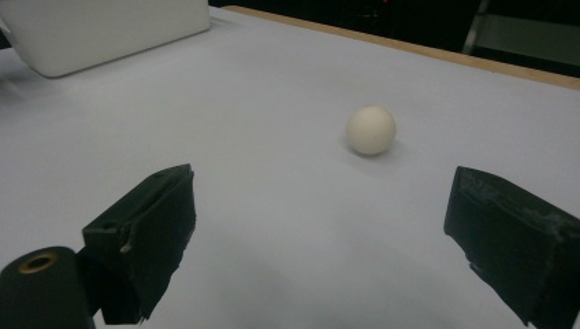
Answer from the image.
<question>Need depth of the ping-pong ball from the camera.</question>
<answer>9.1 in</answer>
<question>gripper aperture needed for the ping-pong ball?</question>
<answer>1.5 in</answer>
